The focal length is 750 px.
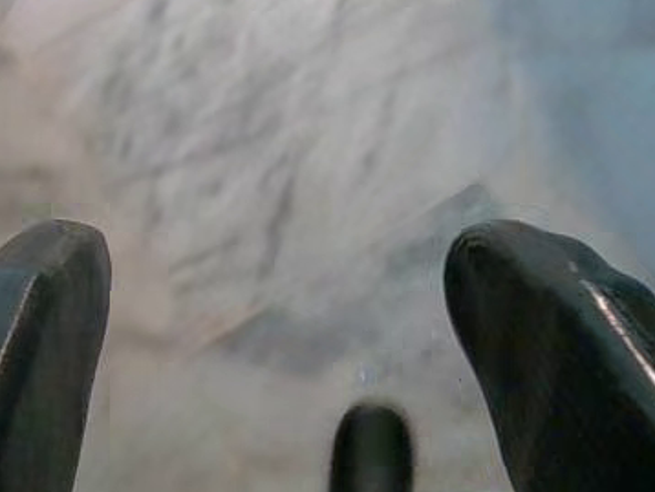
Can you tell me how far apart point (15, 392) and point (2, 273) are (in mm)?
17

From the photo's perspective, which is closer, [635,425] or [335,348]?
[635,425]

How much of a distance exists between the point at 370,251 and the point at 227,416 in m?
0.19

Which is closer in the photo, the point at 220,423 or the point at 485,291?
the point at 485,291

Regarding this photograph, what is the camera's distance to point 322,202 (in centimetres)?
66.8

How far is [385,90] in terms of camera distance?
2.232 ft

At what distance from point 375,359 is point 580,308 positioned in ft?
1.93

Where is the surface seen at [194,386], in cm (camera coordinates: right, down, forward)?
(-11.6, 12.2, 64.5)

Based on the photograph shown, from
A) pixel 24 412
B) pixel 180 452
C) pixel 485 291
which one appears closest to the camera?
pixel 24 412

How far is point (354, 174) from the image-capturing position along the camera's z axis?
67.2 cm

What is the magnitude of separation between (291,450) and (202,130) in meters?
0.29

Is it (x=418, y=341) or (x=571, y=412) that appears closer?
(x=571, y=412)

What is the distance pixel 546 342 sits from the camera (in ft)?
0.27

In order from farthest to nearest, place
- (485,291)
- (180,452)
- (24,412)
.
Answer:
(180,452) > (485,291) > (24,412)

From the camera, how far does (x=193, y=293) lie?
65.2 centimetres

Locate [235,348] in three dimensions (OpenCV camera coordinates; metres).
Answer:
(-0.082, 0.089, 0.650)

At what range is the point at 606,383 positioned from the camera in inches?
2.80

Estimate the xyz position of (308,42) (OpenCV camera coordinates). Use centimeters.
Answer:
(-1.8, -18.7, 67.8)

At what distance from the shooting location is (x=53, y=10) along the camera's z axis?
2.184 ft

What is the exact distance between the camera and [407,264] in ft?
2.19

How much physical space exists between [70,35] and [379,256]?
1.155 ft

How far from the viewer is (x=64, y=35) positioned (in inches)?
26.15

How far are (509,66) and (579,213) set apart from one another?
0.474 ft
